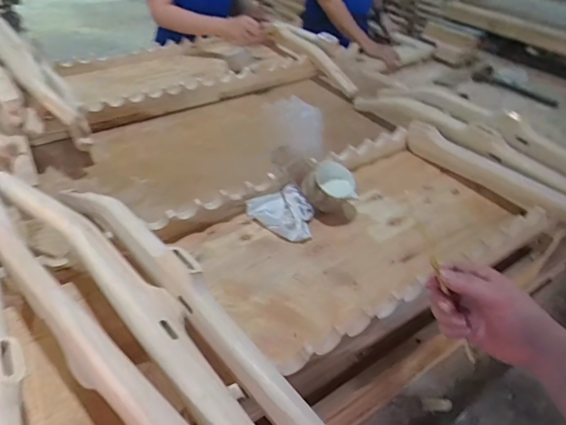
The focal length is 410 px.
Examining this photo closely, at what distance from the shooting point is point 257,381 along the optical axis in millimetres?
436

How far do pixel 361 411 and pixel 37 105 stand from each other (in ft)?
2.84

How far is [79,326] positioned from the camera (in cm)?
46.8

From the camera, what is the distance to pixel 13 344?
45.3 cm

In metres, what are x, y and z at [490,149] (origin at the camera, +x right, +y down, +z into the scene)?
(0.398, -0.121, 0.781)

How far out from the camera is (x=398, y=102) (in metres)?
0.95

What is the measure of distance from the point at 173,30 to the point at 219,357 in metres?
1.14

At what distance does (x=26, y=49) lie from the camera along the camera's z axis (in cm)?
103.3

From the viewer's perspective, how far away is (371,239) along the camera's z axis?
2.296 feet

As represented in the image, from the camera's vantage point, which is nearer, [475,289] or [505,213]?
[475,289]

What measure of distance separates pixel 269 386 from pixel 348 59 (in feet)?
3.65

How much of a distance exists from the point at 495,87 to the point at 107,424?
1.59 meters

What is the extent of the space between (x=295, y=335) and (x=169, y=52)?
996 millimetres

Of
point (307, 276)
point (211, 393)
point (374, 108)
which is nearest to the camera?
point (211, 393)

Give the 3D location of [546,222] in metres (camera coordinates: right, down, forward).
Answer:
(0.491, 0.019, 0.757)

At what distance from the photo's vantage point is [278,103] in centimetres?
117.5

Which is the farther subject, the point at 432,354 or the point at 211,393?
the point at 432,354

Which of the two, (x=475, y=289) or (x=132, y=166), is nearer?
(x=475, y=289)

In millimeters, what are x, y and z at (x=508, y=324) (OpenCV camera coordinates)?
(204, 102, 369)

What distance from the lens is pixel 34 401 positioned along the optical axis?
48.4cm

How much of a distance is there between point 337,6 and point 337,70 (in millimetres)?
605

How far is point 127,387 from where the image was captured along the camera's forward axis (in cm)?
41.2

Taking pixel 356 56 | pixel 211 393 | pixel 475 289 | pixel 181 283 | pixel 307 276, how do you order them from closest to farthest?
1. pixel 475 289
2. pixel 211 393
3. pixel 181 283
4. pixel 307 276
5. pixel 356 56
